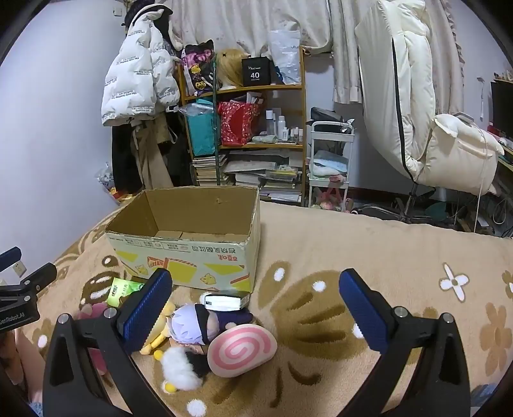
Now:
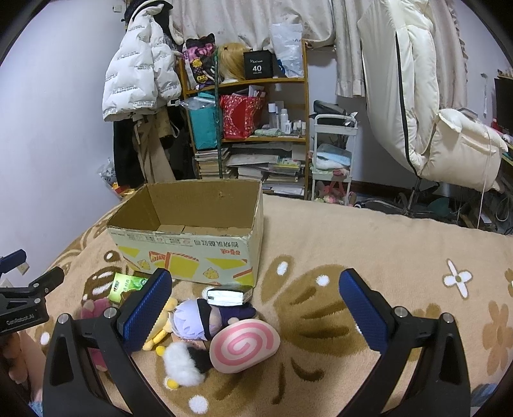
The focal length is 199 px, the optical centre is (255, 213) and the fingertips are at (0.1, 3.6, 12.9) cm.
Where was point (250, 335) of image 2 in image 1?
[247, 340]
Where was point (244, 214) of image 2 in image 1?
[241, 221]
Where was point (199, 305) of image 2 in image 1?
[197, 310]
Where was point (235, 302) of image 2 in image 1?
[233, 308]
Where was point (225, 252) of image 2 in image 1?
[222, 258]
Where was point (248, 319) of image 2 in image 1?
[245, 324]
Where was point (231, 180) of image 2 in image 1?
[228, 187]
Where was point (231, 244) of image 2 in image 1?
[229, 250]
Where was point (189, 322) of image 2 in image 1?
[187, 327]
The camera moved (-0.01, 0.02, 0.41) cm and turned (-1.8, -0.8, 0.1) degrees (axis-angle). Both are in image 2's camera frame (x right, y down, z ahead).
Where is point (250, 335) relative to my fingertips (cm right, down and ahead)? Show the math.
Match in image 1: (247, 340)
Lens distortion: too large to triangulate
Depth ≈ 18.7 cm
Right of the camera ≈ -0.6 cm
Down from the camera ≈ 13.4 cm
From the fingertips = (right, down, depth) - fingertips = (-0.6, 13.4, 18.7) - (0.1, 3.6, 12.9) = (-0.7, 9.8, 5.8) cm
Would the fingertips close on that exact spot? no
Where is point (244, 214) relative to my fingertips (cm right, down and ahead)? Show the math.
Match in image 1: (241, 221)
Lens distortion: small
Corrected for the turn = (241, 221) rotated by (1.8, 0.8, -0.1) degrees = (244, 215)
Disparity in y = 215 - 214 = 1 px, too small to triangulate
Depth ≈ 38.5 cm
Right of the camera = (x - centre x) × depth / focal length = (244 - 255) × 38.5 / 199 = -2.1 cm
Down from the camera = (y - centre y) × depth / focal length = (214 - 213) × 38.5 / 199 = 0.2 cm
From the fingertips = (right, down, depth) - fingertips = (-2.1, 0.2, 38.5) - (0.1, 3.6, 12.9) = (-2.2, -3.4, 25.6) cm
Would the fingertips close on that exact spot? no
